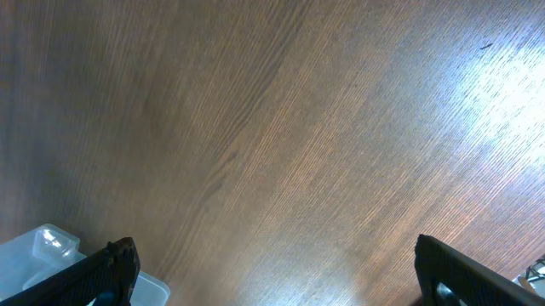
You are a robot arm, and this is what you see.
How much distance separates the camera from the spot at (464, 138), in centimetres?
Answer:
29.8
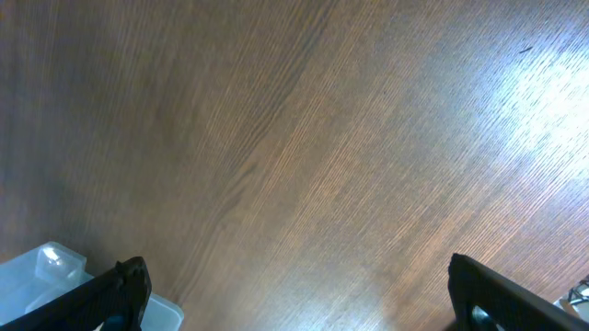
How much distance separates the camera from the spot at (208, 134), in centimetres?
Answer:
34.7
